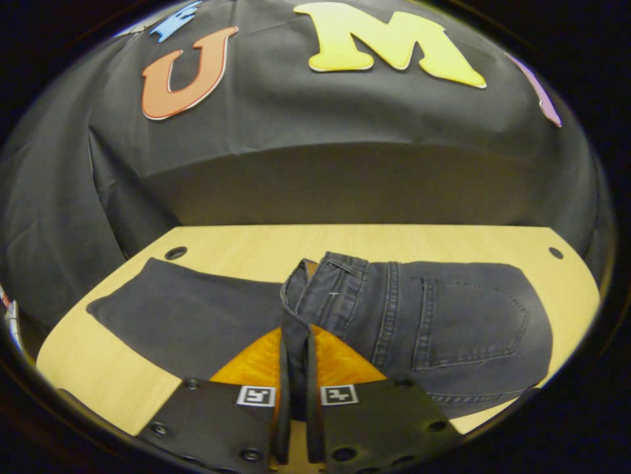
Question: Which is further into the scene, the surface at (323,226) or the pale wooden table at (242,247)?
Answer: surface at (323,226)

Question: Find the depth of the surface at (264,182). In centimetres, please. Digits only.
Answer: 42.3

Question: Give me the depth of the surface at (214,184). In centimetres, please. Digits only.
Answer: 42.1

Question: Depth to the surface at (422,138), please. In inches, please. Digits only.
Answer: 13.1

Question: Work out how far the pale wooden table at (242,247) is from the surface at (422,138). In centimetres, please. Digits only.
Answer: 42.9

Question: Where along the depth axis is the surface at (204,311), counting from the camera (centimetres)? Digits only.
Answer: 21.1

